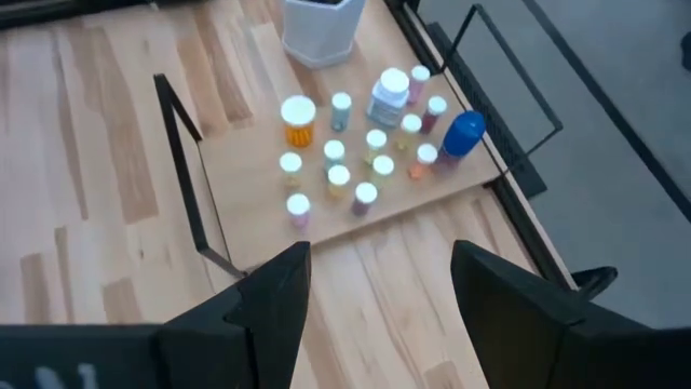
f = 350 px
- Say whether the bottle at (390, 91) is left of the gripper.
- No
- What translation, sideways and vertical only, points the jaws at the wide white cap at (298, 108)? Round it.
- 8 cm left, then 0 cm up
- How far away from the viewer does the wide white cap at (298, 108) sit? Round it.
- 45 cm
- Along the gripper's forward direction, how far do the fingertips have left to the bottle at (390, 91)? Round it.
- 38 cm
